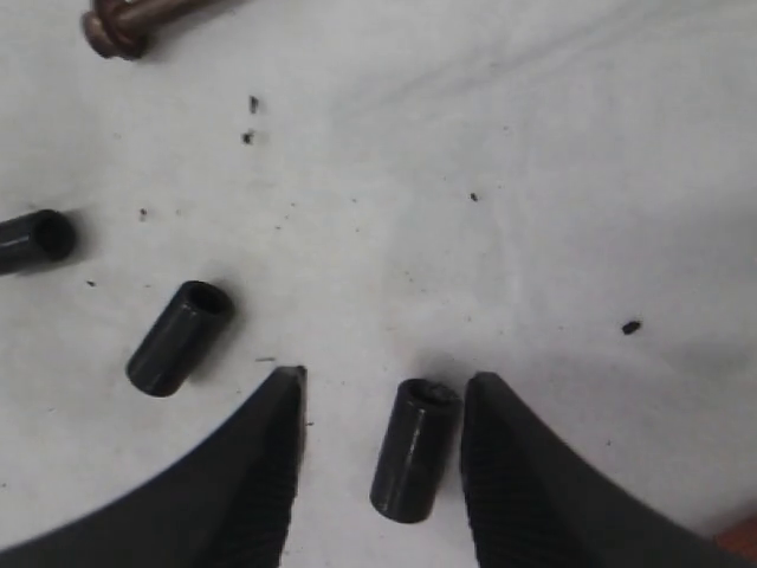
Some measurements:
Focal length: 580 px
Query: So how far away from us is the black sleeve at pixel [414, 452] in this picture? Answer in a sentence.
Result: The black sleeve at pixel [414, 452] appears at a camera distance of 15.3 centimeters.
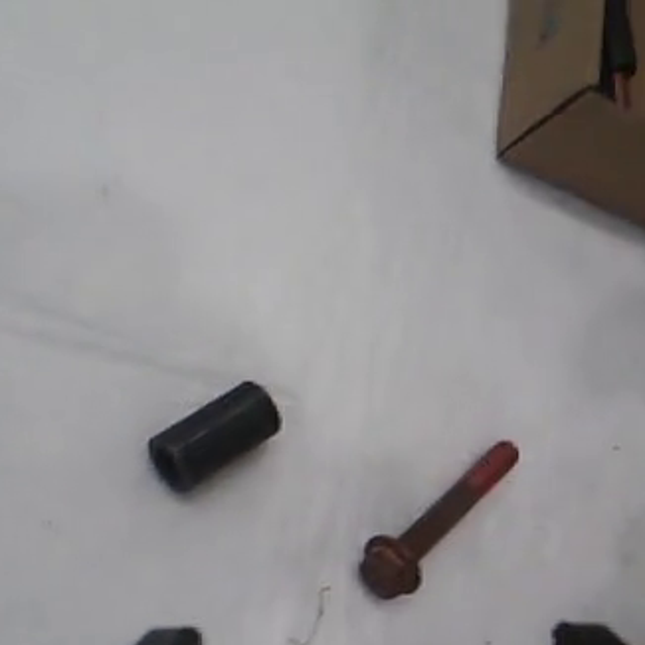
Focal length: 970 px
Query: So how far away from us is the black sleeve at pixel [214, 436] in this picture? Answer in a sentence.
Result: The black sleeve at pixel [214, 436] appears at a camera distance of 26.6 centimeters.
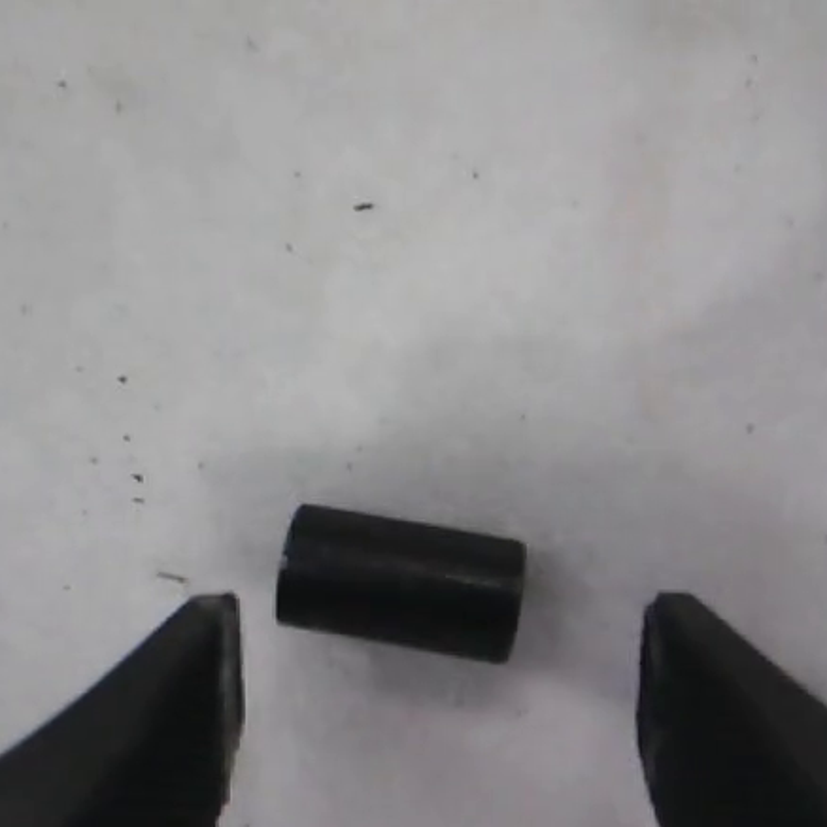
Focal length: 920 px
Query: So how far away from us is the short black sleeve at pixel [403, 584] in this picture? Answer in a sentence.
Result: The short black sleeve at pixel [403, 584] appears at a camera distance of 13.3 centimeters.
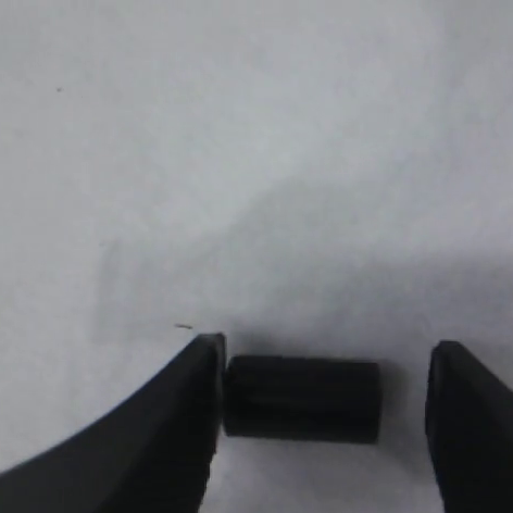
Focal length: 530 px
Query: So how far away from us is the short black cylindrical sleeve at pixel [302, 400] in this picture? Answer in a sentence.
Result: The short black cylindrical sleeve at pixel [302, 400] appears at a camera distance of 11.0 centimeters.
